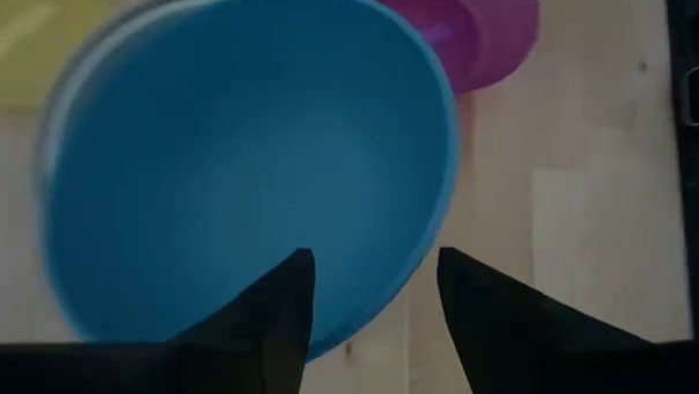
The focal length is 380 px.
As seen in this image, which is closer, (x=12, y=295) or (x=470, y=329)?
(x=470, y=329)

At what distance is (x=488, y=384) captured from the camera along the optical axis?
78mm

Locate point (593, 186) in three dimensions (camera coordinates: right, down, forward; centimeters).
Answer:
(17.7, -0.8, 27.3)

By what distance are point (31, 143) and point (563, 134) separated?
1.157 feet

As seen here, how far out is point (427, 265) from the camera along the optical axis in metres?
0.246

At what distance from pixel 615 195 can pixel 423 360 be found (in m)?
0.185

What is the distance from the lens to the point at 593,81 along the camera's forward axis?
0.286 m

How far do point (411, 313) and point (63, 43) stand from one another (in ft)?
0.914

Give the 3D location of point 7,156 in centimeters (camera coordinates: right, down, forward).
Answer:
(-20.4, -2.4, 21.9)

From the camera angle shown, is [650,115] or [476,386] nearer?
[476,386]

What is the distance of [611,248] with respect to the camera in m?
0.267

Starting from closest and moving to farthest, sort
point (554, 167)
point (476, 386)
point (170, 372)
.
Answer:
1. point (170, 372)
2. point (476, 386)
3. point (554, 167)

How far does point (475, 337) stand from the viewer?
83mm

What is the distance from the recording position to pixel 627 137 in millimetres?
283

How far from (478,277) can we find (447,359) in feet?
0.590

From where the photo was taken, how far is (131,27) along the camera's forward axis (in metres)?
0.170

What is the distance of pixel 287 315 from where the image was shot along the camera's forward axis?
0.072m
